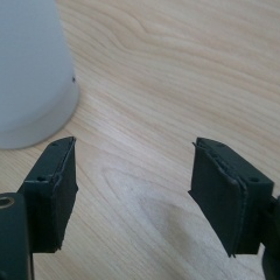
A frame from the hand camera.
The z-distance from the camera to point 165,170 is 15.1 centimeters.
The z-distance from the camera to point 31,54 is 11.6 centimeters.
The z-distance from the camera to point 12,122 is 13.6 centimeters.
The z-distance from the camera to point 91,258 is 12.7 centimeters.
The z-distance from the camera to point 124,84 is 18.4 centimeters.
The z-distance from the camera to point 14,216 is 5.8 centimeters.
